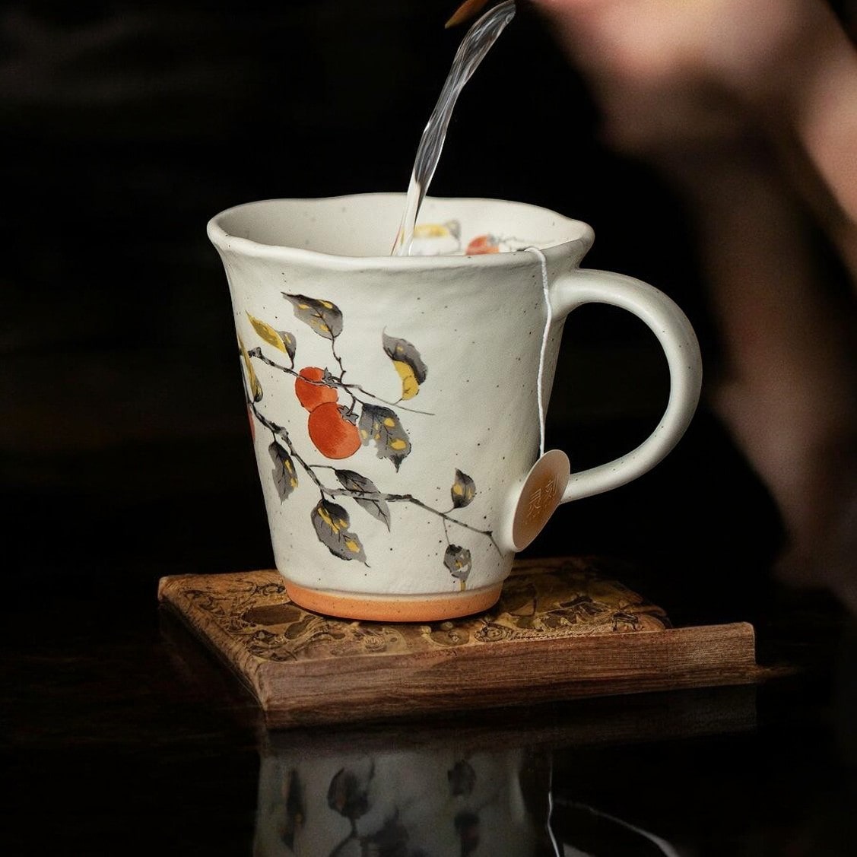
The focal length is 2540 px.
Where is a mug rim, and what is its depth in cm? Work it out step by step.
Pixel: (391, 260)
Endpoints: (206, 229), (593, 239)
Apparent size = sqrt((593 - 206)^2 + (239 - 229)^2) = 387 px
True size ≈ 9.3 cm
Distance = focal length * true size / apparent size = 2540 * 9.3 / 387 = 61.0 cm
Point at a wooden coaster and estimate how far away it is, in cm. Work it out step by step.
Pixel: (454, 655)
Endpoints: (163, 604), (754, 647)
Apparent size = sqrt((754 - 163)^2 + (647 - 604)^2) = 593 px
True size ≈ 14.8 cm
Distance = focal length * true size / apparent size = 2540 * 14.8 / 593 = 63.4 cm
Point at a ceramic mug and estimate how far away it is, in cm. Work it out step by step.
Pixel: (420, 389)
Endpoints: (403, 619), (430, 197)
Apparent size = sqrt((430 - 403)^2 + (619 - 197)^2) = 423 px
True size ≈ 10.5 cm
Distance = focal length * true size / apparent size = 2540 * 10.5 / 423 = 63.0 cm
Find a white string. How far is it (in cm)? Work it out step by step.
Pixel: (544, 346)
Endpoints: (541, 252), (541, 454)
Apparent size = 454 - 252 = 202 px
True size ≈ 5.0 cm
Distance = focal length * true size / apparent size = 2540 * 5.0 / 202 = 62.9 cm
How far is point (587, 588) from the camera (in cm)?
67.7
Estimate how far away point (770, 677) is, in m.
0.643
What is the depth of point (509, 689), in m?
0.625
